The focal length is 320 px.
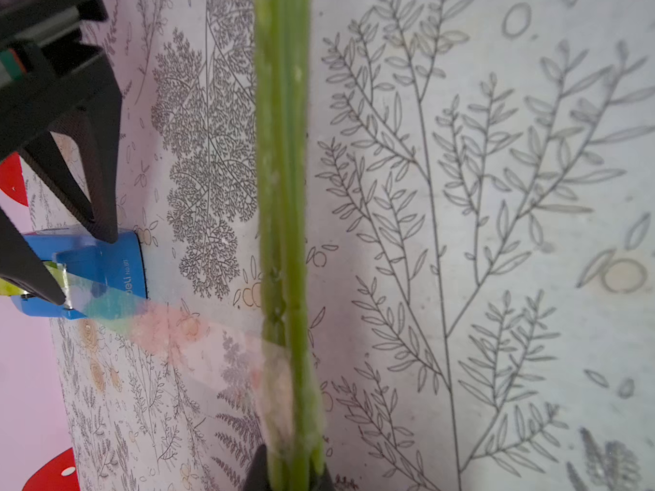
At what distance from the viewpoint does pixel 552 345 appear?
0.297 ft

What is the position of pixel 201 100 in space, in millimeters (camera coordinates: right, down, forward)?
(-59, -63, 150)

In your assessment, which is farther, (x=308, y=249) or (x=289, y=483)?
(x=308, y=249)

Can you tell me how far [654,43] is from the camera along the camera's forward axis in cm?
7.7

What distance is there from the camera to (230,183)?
0.15 meters

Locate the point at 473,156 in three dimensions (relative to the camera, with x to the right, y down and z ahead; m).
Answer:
(0.039, -0.022, 0.096)

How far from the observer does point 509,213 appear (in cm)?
9.3

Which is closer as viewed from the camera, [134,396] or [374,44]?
[374,44]

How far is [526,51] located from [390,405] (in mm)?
105

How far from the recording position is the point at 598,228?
8.4 centimetres

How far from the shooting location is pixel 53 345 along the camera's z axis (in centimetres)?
33.9

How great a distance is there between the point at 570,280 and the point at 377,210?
2.10 inches

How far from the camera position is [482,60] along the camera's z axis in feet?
0.30

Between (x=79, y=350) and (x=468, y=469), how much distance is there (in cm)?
34.6

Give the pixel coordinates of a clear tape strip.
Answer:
[191,331]

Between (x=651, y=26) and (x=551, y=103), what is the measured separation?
1.8 centimetres

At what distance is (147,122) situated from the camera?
0.18 metres

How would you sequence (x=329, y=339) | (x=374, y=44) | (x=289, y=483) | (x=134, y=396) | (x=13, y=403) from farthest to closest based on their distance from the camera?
1. (x=13, y=403)
2. (x=134, y=396)
3. (x=329, y=339)
4. (x=374, y=44)
5. (x=289, y=483)
